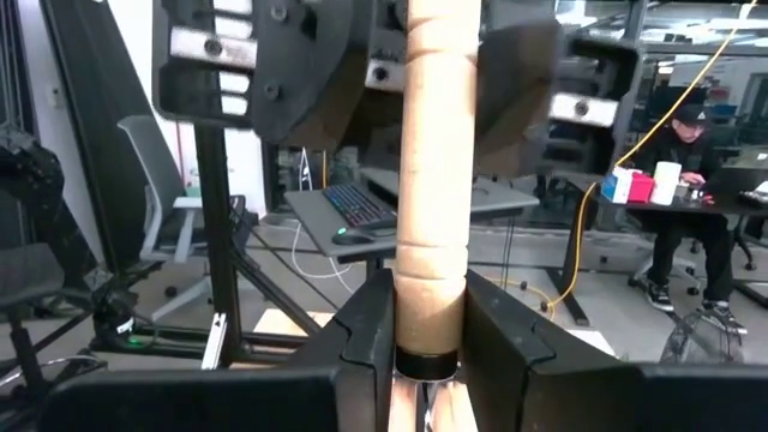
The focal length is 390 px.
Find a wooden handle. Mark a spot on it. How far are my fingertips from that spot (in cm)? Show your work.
Where the fingertips would meet: pixel (429, 283), depth: about 10.9 cm
Wooden handle: pixel (444, 19), depth: about 8.6 cm
Ahead = object depth - fingertip depth = 8.6 - 10.9 = -2.3 cm
Right of the fingertips: about 0.1 cm
Down from the fingertips: about -6.3 cm
Distance = sqrt(ahead^2 + right^2 + down^2) = sqrt((-2.3)^2 + 0.1^2 + (-6.3)^2) = 6.7 cm
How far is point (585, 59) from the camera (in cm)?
15.0
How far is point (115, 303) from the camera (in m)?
0.72
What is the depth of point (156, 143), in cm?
207.5
